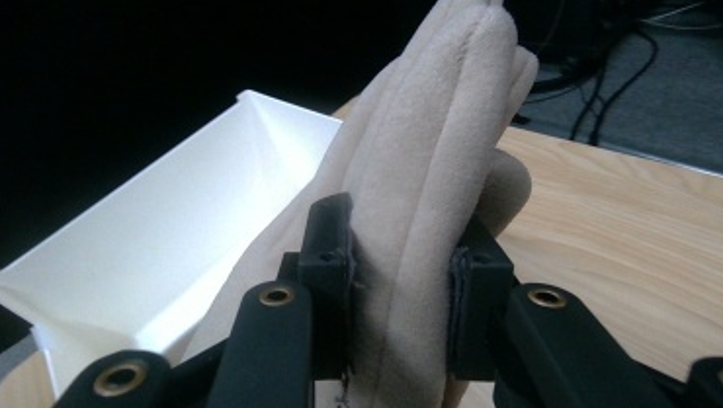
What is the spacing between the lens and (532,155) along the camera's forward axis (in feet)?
1.473

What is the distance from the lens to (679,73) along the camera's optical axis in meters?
1.455

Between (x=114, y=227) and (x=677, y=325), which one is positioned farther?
(x=114, y=227)

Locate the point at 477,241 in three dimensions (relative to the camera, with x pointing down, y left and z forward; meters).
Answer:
(0.007, -0.023, 0.085)

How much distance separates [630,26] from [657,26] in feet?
0.443

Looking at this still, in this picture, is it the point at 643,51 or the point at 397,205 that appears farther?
the point at 643,51

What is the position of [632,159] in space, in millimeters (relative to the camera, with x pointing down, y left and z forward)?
(-42, -253, 407)

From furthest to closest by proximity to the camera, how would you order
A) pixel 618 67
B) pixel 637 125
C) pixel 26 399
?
pixel 618 67 > pixel 637 125 > pixel 26 399

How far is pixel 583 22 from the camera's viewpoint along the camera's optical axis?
54.40 inches

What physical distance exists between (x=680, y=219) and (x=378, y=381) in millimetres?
361

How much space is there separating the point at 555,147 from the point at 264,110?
0.301 m

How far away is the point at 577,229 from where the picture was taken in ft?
1.207

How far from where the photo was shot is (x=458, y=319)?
0.266 ft

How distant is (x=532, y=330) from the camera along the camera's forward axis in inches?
2.52

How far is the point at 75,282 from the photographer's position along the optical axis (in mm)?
371

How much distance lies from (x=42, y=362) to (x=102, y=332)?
0.102 meters

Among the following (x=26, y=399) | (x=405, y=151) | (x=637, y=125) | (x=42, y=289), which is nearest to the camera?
(x=405, y=151)

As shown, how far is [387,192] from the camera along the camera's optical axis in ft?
0.287

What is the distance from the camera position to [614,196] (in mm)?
380

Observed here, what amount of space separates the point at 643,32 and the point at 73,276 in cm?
200.9

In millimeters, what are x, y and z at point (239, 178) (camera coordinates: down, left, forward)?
(-27, 130, 447)

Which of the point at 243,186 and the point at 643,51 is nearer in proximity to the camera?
the point at 243,186

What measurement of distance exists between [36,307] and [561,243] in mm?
455
